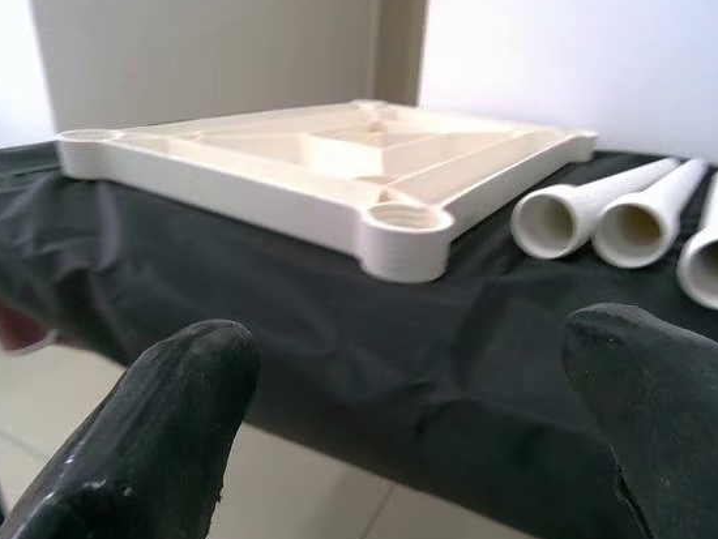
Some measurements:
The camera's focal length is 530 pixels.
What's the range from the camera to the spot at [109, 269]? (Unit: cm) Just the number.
33.7
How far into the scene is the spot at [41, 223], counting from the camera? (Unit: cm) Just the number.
40.3
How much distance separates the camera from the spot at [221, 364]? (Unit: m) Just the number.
0.085
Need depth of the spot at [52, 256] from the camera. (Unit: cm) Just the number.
35.8
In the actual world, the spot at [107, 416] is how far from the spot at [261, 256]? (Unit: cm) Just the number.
28.1
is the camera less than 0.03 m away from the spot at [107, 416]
No.
